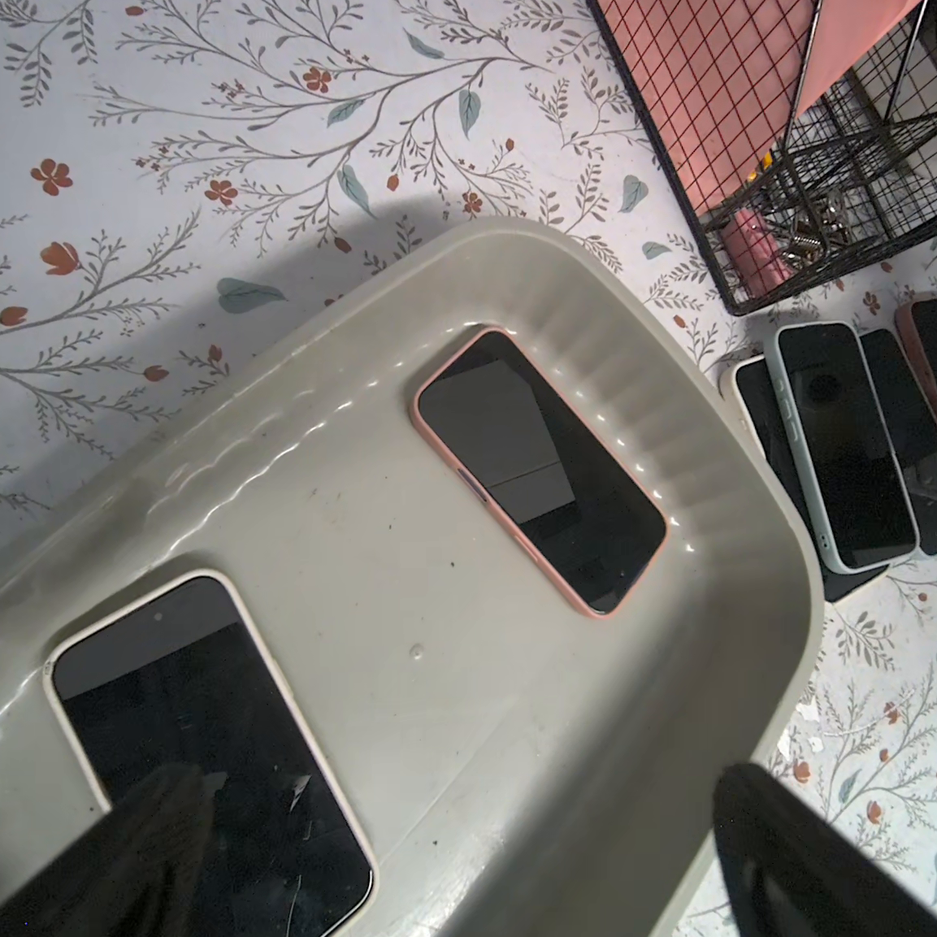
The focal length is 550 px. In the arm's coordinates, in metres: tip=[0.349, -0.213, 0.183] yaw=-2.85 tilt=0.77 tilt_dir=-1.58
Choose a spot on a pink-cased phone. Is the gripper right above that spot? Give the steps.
Pink-cased phone: pixel (579, 603)
Where the gripper would land: (349, 698)
Error right in the picture ≈ 0.115 m
Error up in the picture ≈ 0.041 m
Picture right, in the arm's axes = (cos(yaw), sin(yaw)) = (cos(-2.85), sin(-2.85)) = (-0.958, -0.287)
Picture up, in the arm's axes = (-sin(yaw), cos(yaw)) = (0.287, -0.958)
Move = error right × picture right + error up × picture up = 0.115 × (-0.958, -0.287) + 0.041 × (0.287, -0.958) = (-0.098, -0.072) m
Target = tip + move = (0.349, -0.213) + (-0.098, -0.072) = (0.251, -0.285) m
Length of the move = √((-0.098)² + (-0.072)²) = 0.122 m
Lined up (within 0.02 m)? 0.122 ≥ 0.02, so no
